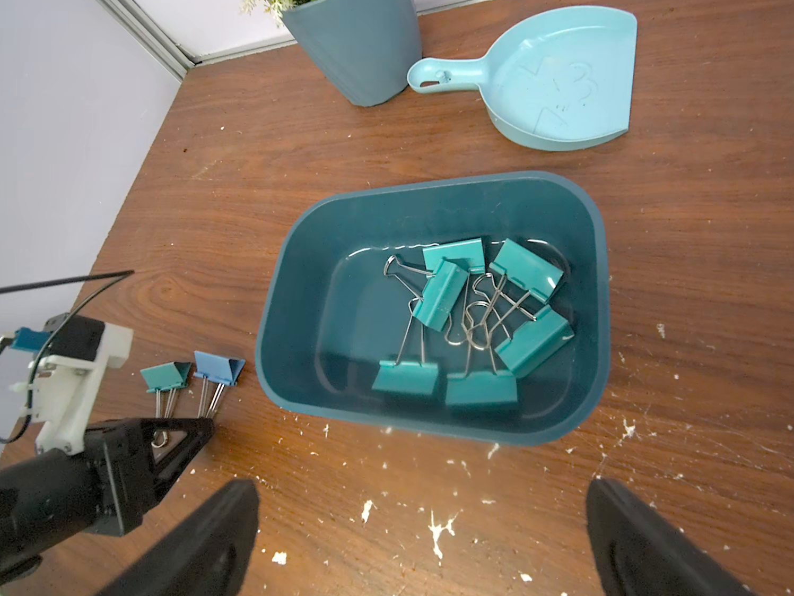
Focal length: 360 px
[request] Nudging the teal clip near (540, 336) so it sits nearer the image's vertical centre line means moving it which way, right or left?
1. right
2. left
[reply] 2
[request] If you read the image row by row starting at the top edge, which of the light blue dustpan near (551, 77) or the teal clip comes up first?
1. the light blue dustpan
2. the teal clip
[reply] 1
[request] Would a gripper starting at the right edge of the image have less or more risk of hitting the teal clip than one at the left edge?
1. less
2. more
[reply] 2
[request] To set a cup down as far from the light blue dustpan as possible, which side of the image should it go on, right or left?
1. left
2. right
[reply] 1
